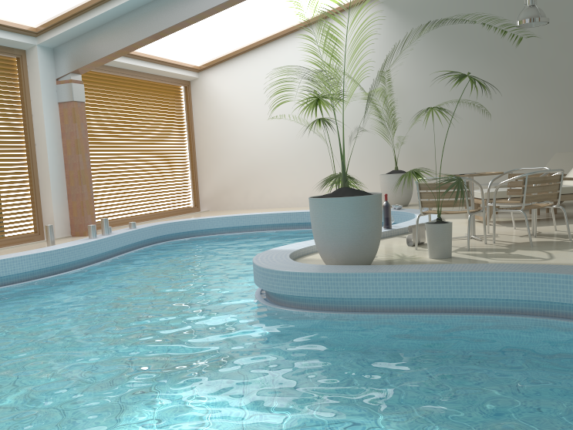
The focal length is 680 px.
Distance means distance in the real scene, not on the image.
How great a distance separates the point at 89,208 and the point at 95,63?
2.34m

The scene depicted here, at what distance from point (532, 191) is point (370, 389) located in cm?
394

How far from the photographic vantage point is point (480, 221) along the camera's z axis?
30.9 feet

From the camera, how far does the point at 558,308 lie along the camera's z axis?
4.85m

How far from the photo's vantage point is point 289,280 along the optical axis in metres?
5.65

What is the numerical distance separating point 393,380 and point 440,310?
167 cm

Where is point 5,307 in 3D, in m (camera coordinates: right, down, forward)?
(-2.76, 0.91, 6.71)

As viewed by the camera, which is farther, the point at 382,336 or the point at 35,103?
the point at 35,103

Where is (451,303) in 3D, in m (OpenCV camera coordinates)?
(1.27, 0.68, 5.22)

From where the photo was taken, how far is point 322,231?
19.6 feet

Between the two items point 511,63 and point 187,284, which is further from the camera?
point 511,63

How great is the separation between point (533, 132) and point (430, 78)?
2.28 metres

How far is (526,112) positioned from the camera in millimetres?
13319

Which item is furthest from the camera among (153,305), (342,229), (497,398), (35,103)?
(35,103)

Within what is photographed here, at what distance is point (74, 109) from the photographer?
36.3 ft

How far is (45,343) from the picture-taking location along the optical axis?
5098 millimetres

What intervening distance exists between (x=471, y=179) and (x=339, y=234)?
1.68m

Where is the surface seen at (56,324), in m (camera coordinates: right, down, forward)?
(-1.94, 0.92, 5.76)

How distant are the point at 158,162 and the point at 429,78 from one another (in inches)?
234

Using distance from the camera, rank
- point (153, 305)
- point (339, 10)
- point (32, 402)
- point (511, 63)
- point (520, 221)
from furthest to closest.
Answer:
point (339, 10) → point (511, 63) → point (520, 221) → point (153, 305) → point (32, 402)

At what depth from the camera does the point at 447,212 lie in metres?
7.06

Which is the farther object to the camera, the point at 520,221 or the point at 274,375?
the point at 520,221

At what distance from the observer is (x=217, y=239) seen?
11902 mm
